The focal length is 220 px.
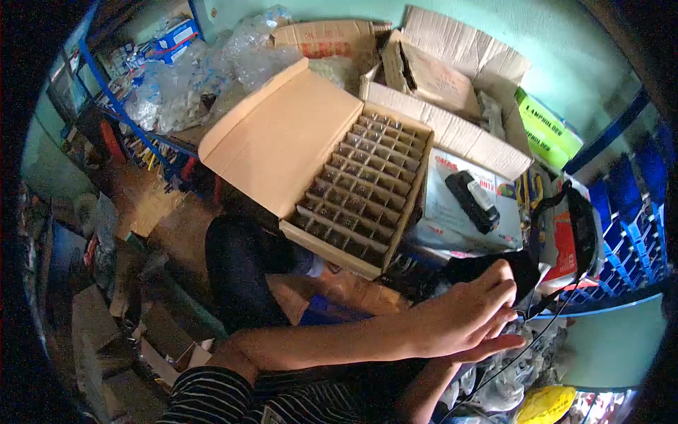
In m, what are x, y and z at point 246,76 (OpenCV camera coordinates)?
(-0.227, -0.307, 0.357)

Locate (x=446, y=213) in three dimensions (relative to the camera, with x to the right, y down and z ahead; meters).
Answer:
(0.140, -0.006, 0.295)

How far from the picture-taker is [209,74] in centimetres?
40.3

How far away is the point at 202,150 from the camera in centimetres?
21.5

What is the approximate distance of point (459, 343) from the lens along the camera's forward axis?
172mm

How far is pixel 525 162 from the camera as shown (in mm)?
292

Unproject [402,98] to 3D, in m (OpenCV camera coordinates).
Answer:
(0.086, -0.198, 0.317)

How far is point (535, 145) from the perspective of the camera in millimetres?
400

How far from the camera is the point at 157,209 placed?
3.831ft

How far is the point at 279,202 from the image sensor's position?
10.21 inches

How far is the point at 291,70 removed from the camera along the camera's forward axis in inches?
11.13

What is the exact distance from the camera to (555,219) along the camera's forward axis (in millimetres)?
349
